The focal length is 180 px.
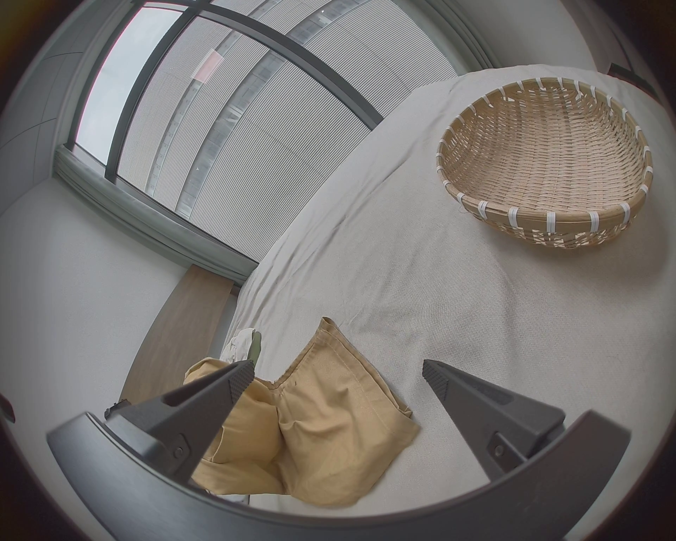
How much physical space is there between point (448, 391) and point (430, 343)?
136 millimetres

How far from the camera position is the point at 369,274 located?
0.328m

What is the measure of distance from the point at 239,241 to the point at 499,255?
153.7 centimetres

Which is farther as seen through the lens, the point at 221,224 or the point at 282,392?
the point at 221,224

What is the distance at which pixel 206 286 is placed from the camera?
121.5cm

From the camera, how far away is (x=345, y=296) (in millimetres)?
352

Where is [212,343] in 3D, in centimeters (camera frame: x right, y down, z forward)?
(-83.2, 47.9, 102.6)

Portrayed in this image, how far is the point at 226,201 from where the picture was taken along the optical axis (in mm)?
1145

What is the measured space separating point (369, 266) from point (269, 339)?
403mm

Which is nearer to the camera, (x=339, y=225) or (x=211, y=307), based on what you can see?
(x=339, y=225)

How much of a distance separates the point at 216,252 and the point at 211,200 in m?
0.389

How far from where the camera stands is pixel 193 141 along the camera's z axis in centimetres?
84.9

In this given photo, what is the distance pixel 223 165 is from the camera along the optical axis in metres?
0.992

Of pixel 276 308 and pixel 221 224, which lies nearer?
pixel 276 308

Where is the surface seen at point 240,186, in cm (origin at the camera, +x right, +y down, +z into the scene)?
(-67.0, -59.1, 110.3)

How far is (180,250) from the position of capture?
112.8 cm

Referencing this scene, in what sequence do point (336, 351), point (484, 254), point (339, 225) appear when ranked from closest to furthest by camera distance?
point (484, 254) → point (336, 351) → point (339, 225)

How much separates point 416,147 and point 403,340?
48.8 centimetres

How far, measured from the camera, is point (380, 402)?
19.3 centimetres

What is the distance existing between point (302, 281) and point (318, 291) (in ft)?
0.379

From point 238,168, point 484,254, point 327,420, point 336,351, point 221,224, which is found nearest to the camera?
point 484,254

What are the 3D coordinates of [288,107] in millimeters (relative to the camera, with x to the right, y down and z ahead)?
(-301, -1011, 867)

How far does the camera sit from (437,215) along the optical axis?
0.861ft
